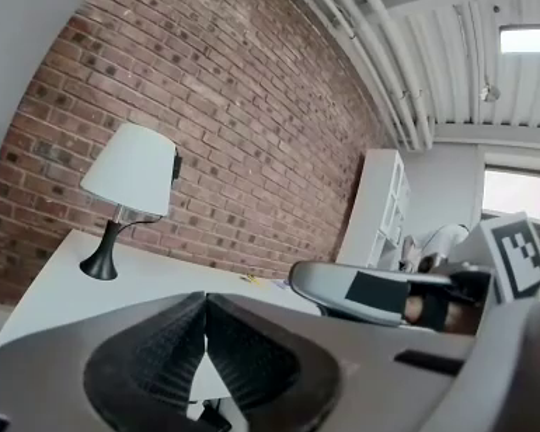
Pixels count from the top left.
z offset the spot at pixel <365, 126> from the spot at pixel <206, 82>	1.20 m.
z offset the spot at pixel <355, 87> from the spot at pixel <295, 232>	0.31 m.
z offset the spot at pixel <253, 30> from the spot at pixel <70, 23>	0.55 m.
